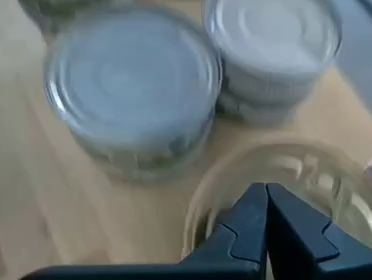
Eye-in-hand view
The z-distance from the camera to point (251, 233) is 6.9 centimetres.
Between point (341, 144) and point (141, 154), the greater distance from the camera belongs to point (341, 144).
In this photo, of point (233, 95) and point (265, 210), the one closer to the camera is point (265, 210).
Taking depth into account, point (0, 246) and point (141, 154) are 24.3 centimetres apart.
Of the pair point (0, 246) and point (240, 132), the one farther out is point (0, 246).
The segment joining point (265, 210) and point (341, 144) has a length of 17.2 centimetres.
